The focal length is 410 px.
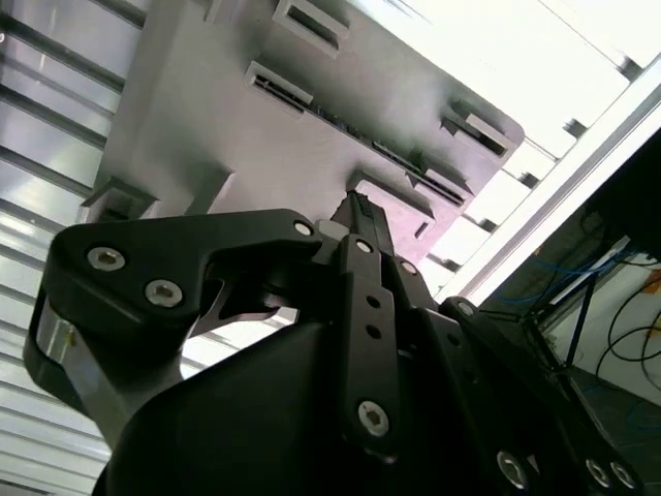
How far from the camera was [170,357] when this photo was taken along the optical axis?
0.077 metres

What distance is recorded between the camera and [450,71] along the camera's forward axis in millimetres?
229

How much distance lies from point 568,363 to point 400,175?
1076 millimetres

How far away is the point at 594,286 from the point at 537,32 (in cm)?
114.4

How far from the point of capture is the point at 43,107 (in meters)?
0.245

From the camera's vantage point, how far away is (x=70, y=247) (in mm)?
74

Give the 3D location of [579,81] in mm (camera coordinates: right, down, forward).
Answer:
(144, -94, 232)

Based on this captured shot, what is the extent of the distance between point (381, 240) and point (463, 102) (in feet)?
0.442

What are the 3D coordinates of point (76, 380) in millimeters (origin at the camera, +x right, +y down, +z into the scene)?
(-48, 26, 77)

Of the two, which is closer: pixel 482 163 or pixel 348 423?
pixel 348 423

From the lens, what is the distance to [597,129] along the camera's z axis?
0.247 metres

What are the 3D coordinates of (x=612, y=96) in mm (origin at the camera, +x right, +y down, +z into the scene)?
(166, -87, 236)

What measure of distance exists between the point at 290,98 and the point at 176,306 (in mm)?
163

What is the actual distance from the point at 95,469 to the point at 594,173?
0.555 meters

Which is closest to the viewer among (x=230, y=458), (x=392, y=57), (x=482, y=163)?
(x=230, y=458)

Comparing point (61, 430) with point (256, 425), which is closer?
point (256, 425)

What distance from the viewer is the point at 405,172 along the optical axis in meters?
0.256

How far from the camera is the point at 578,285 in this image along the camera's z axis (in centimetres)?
114.8

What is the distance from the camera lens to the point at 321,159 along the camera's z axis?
0.252m

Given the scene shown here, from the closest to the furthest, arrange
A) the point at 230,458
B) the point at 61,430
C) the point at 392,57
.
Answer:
the point at 230,458, the point at 392,57, the point at 61,430

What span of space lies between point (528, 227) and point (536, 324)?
1.104m

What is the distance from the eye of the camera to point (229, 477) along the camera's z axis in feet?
0.180

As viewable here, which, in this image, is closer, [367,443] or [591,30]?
[367,443]
